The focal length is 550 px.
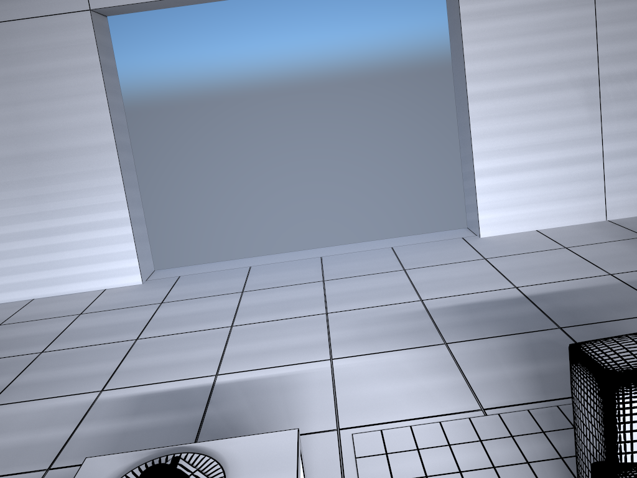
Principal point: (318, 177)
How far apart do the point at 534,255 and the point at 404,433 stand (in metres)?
2.23

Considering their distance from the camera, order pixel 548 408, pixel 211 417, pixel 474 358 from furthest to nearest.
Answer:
pixel 474 358
pixel 211 417
pixel 548 408

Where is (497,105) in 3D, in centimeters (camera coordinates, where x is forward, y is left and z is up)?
(441, -144, 58)

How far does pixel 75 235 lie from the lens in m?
4.49

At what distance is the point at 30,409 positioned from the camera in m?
2.77

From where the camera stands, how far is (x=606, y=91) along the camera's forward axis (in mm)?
4412

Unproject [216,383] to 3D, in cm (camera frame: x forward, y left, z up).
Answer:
(277, 52, -104)

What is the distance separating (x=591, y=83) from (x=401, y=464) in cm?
354

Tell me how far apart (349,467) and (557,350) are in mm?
1226

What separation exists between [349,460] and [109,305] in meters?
2.69

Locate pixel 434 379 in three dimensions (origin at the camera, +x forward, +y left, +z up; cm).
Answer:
(254, -54, -93)

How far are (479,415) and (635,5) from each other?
3622 millimetres

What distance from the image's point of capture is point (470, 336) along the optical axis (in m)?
2.90

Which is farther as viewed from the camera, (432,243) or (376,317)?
(432,243)

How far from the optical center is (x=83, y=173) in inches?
174

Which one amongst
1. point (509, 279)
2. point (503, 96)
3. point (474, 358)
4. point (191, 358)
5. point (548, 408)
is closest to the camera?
point (548, 408)

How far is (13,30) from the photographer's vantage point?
167 inches

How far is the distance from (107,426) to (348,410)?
3.65 feet

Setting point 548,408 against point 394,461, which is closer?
point 394,461

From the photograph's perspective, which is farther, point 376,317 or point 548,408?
point 376,317

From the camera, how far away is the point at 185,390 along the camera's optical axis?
274 cm

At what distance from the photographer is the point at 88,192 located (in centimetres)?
443

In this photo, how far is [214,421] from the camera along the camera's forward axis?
2.44m
